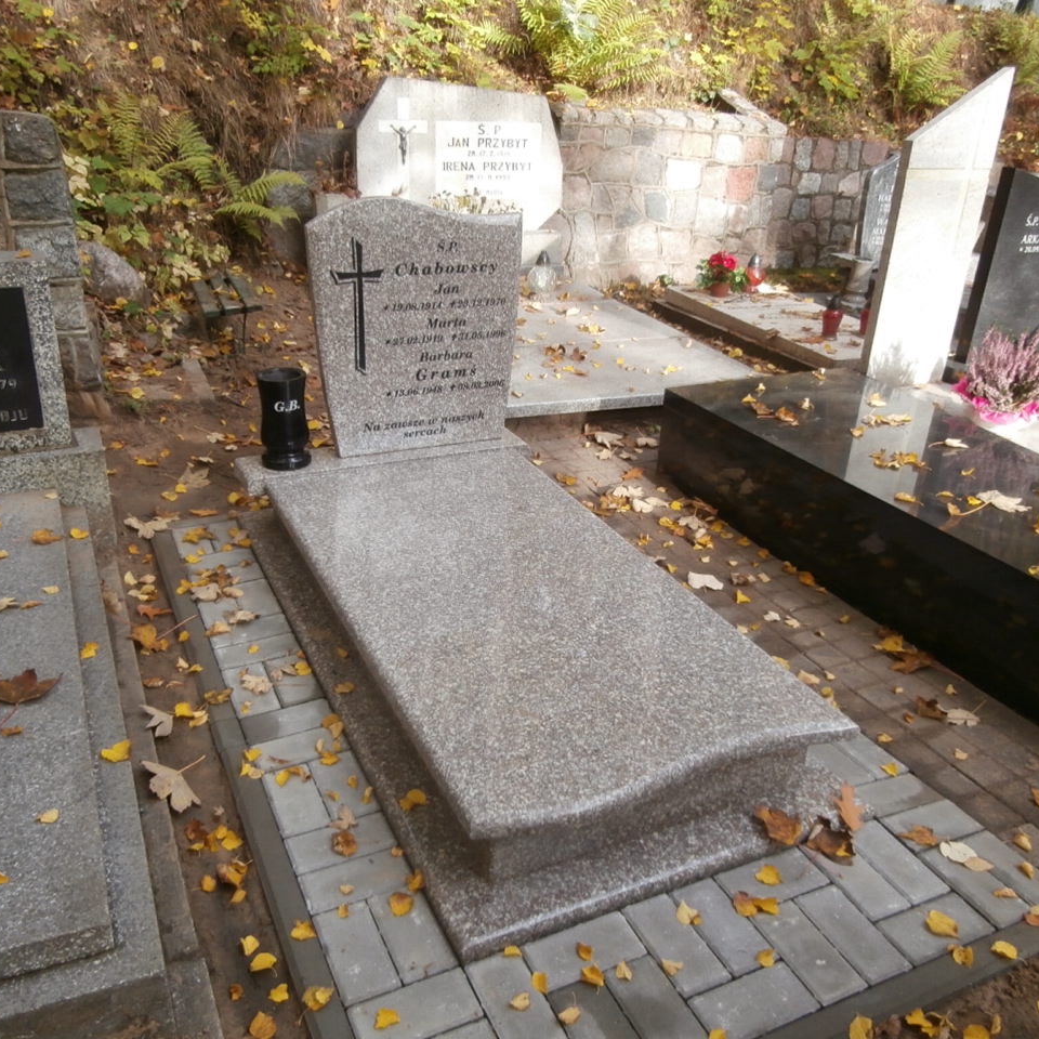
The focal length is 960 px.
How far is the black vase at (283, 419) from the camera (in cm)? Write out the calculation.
Edges: (281, 366), (287, 471)
True span ~ 31.1 cm
Span in pixels = sqrt((287 - 281)**2 + (471 - 366)**2) = 105 px
Distance from the camera = focal length * true span / span in pixels = 960 * 31.1 / 105 = 284.3 cm
